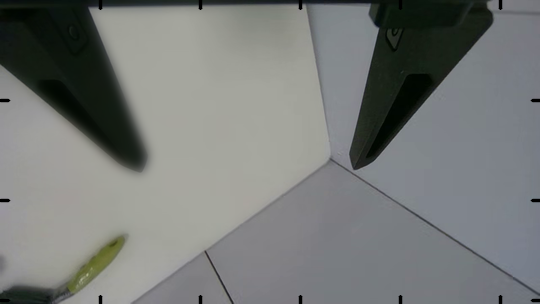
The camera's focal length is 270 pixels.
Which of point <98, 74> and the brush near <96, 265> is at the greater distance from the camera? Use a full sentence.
From the camera's viewpoint, the farther of point <98, 74> and the brush near <96, 265> is the brush near <96, 265>.
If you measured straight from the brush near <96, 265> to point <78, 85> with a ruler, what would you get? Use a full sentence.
As the crow flies, the brush near <96, 265> to point <78, 85> is 20.2 inches.
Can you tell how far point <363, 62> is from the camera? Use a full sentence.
The distance from the camera to point <363, 62> is 18.6 inches.
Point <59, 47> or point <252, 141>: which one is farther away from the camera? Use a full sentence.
Between point <59, 47> and point <252, 141>, the greater distance from the camera belongs to point <252, 141>.
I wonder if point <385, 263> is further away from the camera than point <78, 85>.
Yes
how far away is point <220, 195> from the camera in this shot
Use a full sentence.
Along the camera's viewing axis, point <220, 195> is 23.4 inches out.
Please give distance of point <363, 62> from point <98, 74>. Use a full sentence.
Point <363, 62> and point <98, 74> are 18.2 inches apart.
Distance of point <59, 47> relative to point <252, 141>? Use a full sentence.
Point <59, 47> lies at a distance from point <252, 141> of about 19.8 inches.
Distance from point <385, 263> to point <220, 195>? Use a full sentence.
The 3D distance between point <220, 195> and point <385, 263> comes to 14.2 inches.
